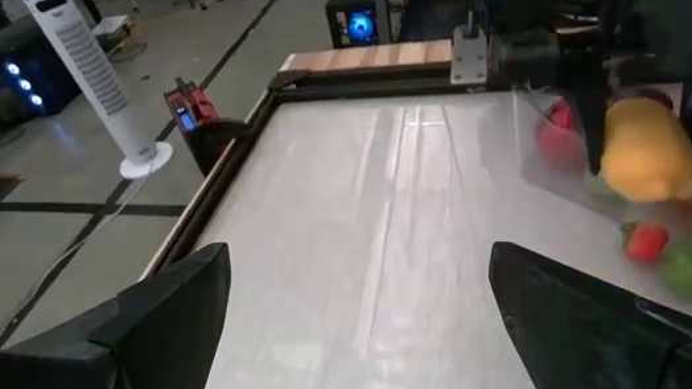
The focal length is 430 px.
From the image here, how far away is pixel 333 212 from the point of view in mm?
512

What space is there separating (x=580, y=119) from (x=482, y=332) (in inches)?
7.62

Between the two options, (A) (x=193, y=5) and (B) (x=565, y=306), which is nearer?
(B) (x=565, y=306)

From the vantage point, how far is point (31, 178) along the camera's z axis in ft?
8.078

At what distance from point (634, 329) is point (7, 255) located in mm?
2557

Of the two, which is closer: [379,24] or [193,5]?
[379,24]

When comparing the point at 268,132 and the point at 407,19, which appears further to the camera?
the point at 407,19

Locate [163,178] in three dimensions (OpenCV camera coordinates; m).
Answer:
(-0.969, -0.084, 2.203)

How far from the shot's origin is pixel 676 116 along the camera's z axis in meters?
0.285

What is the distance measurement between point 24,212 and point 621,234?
2685 millimetres

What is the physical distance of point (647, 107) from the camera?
0.281 meters

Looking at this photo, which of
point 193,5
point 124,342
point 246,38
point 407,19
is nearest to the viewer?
point 124,342

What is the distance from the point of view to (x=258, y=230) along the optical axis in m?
0.511

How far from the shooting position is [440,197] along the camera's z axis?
19.65 inches

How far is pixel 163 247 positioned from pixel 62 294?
158.7cm

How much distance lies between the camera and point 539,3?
1.728ft

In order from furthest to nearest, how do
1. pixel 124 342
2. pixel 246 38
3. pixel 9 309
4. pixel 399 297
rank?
pixel 246 38 > pixel 9 309 > pixel 399 297 > pixel 124 342

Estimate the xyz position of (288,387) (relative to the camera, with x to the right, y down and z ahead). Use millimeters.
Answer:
(-50, 165, 364)

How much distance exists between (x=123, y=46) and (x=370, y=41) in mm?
2888

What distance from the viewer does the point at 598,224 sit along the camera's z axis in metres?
0.433

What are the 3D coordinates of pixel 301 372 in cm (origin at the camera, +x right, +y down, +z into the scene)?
(-3.9, 15.6, 37.2)

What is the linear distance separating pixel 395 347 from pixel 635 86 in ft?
0.871

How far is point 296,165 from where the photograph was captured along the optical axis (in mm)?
591
